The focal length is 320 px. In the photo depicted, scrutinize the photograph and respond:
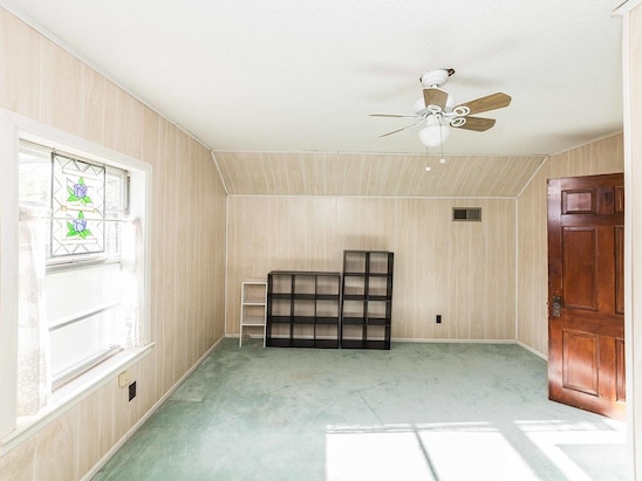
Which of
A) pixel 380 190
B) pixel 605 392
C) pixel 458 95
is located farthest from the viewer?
pixel 380 190

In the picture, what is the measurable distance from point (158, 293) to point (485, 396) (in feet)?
10.4

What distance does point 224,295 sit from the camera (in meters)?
4.56

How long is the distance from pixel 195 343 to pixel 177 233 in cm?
131

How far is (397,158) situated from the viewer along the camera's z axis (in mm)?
4035

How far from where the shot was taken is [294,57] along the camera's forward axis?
1784 mm

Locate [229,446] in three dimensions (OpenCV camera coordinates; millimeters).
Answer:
(-655, 1455, 2213)

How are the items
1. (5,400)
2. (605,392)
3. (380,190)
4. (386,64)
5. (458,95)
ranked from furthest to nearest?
(380,190) → (605,392) → (458,95) → (386,64) → (5,400)

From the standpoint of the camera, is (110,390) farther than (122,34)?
Yes

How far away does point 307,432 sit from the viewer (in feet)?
7.94

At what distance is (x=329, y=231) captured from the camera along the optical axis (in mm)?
4668

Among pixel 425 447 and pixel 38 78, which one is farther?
pixel 425 447

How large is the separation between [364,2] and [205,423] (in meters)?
2.93

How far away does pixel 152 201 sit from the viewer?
252cm

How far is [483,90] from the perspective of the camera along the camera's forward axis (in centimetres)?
222

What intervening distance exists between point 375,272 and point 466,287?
1.35 meters

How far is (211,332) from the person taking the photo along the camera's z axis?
4.04m

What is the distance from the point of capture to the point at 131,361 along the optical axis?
2257mm

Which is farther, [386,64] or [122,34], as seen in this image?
[386,64]

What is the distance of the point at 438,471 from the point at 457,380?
151 cm

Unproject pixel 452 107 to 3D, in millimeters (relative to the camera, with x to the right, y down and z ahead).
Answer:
(771, -788, 1887)

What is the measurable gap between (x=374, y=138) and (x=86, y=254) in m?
2.77

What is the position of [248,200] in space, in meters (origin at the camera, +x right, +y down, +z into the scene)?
(-1.09, -0.60, 4.66)
